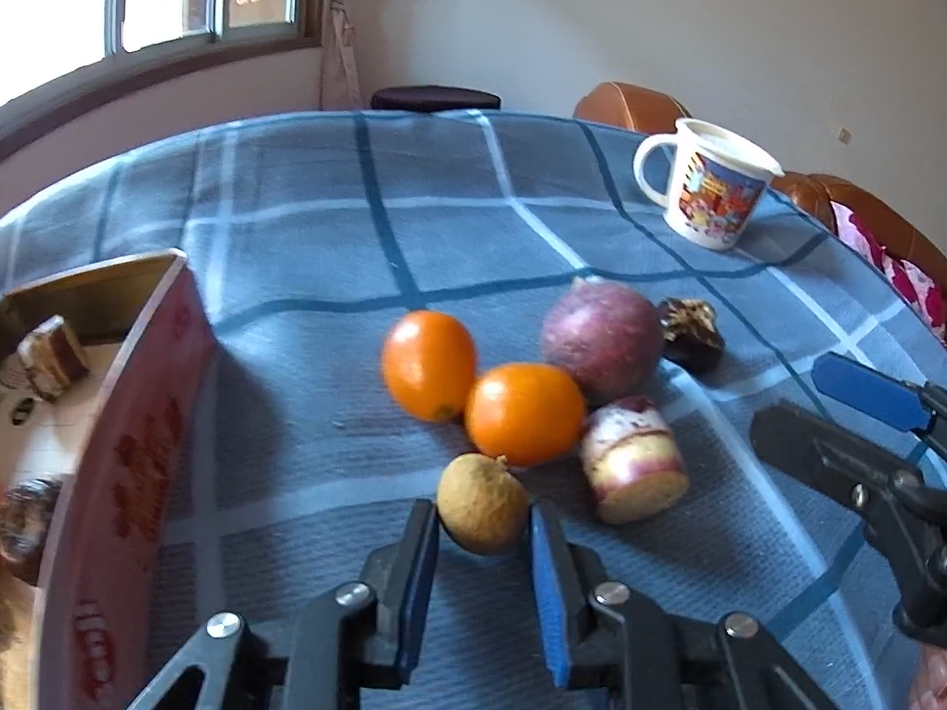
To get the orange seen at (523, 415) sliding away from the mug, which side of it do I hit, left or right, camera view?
Right.
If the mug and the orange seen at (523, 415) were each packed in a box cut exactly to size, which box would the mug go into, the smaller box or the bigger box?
The bigger box.
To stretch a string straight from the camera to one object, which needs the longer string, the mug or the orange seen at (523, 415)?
The mug.
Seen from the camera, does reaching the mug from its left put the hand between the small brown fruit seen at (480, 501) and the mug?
Yes.
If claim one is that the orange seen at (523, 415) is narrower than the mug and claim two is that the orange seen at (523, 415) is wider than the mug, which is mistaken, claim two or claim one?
Claim two.
